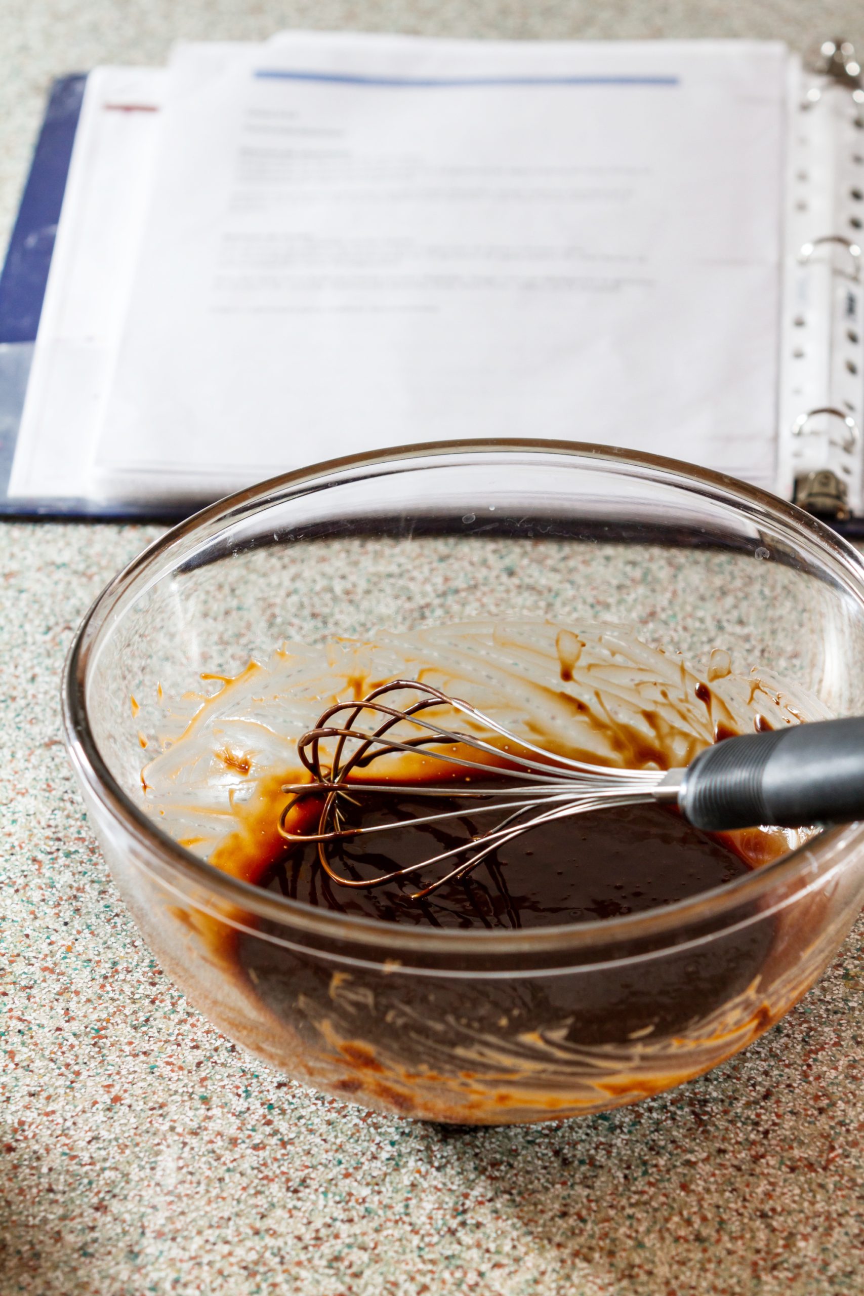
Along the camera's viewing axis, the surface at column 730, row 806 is 15.0 inches out.
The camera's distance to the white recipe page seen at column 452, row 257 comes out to 24.8 inches.
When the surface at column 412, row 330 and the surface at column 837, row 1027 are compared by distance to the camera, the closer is the surface at column 837, row 1027.
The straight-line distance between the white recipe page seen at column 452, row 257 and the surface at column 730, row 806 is 12.0 inches.
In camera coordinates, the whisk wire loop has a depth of 17.5 inches.
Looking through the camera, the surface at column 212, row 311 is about 24.2 inches away.
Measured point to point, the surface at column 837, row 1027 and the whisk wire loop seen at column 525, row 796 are 3.5 inches apart.
